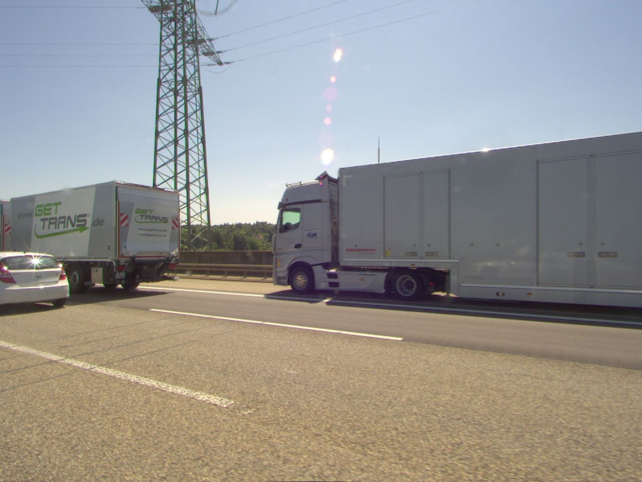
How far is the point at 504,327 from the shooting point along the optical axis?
306 inches

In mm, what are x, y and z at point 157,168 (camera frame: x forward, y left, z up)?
(57516, 24181, 10182)

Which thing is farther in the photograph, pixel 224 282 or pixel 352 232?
pixel 224 282

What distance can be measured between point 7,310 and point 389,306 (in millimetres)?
9900

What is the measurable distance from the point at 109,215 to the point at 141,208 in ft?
3.32

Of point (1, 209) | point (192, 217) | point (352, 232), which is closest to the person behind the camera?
point (352, 232)

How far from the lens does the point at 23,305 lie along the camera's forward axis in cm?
1072

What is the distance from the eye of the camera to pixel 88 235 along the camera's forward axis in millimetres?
13323

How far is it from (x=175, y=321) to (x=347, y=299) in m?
5.55

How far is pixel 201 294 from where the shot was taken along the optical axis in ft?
44.5

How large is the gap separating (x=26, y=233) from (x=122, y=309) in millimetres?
8856

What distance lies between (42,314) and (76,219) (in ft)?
17.9

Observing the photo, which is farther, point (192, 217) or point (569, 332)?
point (192, 217)

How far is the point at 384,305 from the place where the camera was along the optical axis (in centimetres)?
1105

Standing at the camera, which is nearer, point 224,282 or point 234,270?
point 224,282

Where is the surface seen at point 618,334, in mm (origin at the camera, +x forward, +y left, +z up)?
(7137, -5293, -1605)

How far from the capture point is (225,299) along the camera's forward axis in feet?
40.1

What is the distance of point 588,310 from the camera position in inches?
396

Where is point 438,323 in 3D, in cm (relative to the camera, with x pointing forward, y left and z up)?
(827, -245, -164)

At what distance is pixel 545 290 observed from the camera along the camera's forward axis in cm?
991

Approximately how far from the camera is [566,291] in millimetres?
9707

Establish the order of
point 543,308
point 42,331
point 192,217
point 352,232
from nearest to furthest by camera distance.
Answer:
1. point 42,331
2. point 543,308
3. point 352,232
4. point 192,217

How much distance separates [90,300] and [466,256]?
1122 cm
